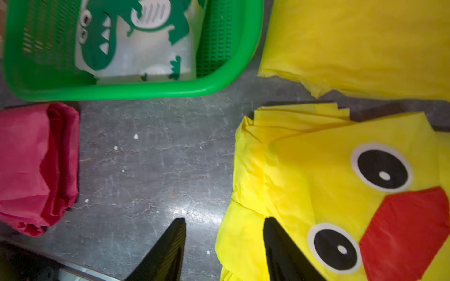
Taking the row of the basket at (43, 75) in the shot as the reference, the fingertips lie below it.
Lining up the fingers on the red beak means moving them 7.8 inches right and 3.2 inches down.
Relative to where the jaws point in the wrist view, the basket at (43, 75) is 2.3 inches up.
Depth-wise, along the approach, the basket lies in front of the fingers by 8.3 inches.
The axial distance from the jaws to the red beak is 1.9 inches.
